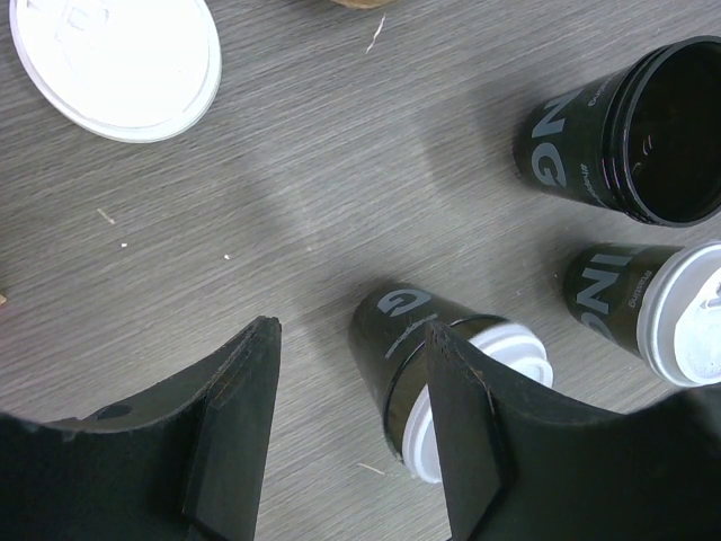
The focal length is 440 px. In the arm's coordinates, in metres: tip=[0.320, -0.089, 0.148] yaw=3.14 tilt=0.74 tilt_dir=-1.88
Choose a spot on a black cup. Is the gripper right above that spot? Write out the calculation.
Black cup: at (391, 316)
Going straight down, the gripper lands at: (294, 265)
Gap right in the picture ≈ 0.049 m
Gap up in the picture ≈ -0.025 m
Picture right, in the arm's axes = (cos(yaw), sin(yaw)) = (cos(3.14), sin(3.14)) = (-1.000, 0.002)
Picture up, in the arm's axes = (-sin(yaw), cos(yaw)) = (-0.002, -1.000)
Move = gap right * picture right + gap up * picture up = 0.049 * (-1.000, 0.002) + (-0.025) * (-0.002, -1.000) = (-0.049, 0.025) m
Goal = tip + move = (0.320, -0.089) + (-0.049, 0.025) = (0.271, -0.064) m
Length of the move = sqrt((-0.049)^2 + 0.025^2) = 0.055 m
Lined up (within 0.02 m)? 0.055 >= 0.02, so no
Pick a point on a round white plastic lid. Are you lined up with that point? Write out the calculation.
Round white plastic lid: at (687, 361)
Going straight down, the gripper lands at: (294, 265)
Gap right in the picture ≈ 0.209 m
Gap up in the picture ≈ -0.050 m
Picture right, in the arm's axes = (cos(yaw), sin(yaw)) = (cos(3.14), sin(3.14)) = (-1.000, 0.002)
Picture up, in the arm's axes = (-sin(yaw), cos(yaw)) = (-0.002, -1.000)
Move = gap right * picture right + gap up * picture up = 0.209 * (-1.000, 0.002) + (-0.050) * (-0.002, -1.000) = (-0.209, 0.050) m
Goal = tip + move = (0.320, -0.089) + (-0.209, 0.050) = (0.111, -0.039) m
Length of the move = sqrt((-0.209)^2 + 0.050^2) = 0.215 m
Lined up (within 0.02 m)? 0.215 >= 0.02, so no
